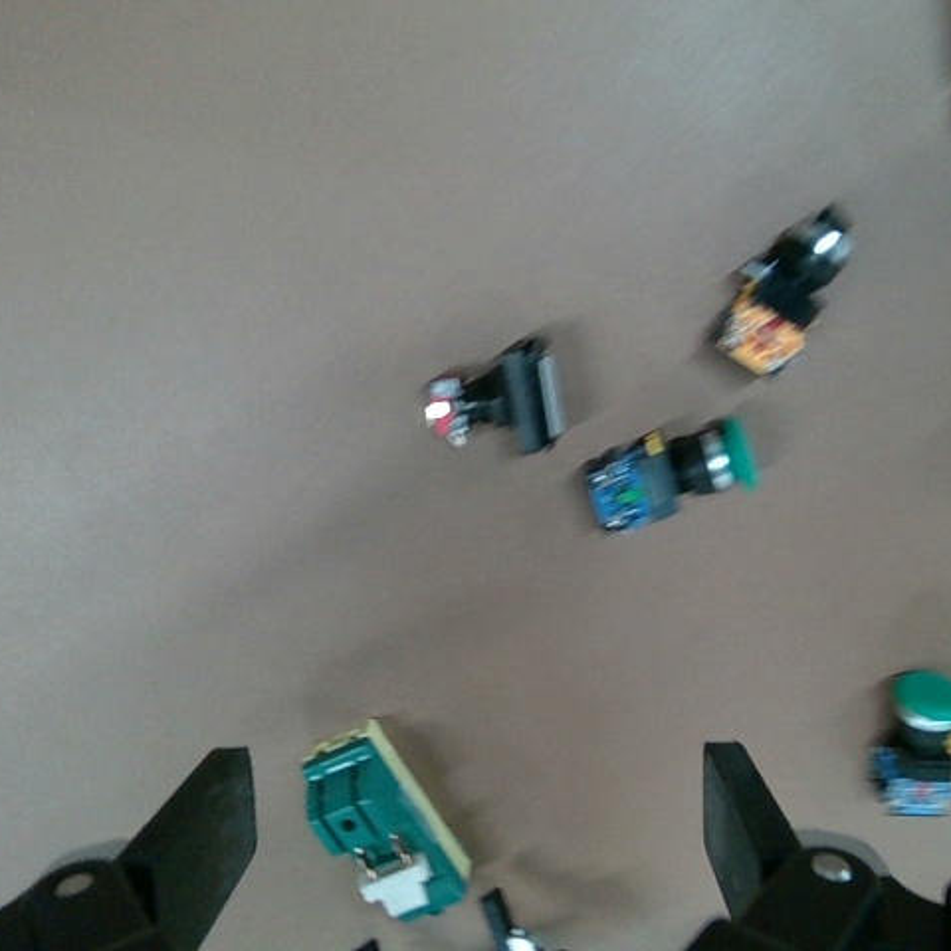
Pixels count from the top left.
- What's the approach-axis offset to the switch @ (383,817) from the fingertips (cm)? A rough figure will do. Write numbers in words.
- Twenty-three centimetres.
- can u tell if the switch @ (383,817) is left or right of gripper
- Left.
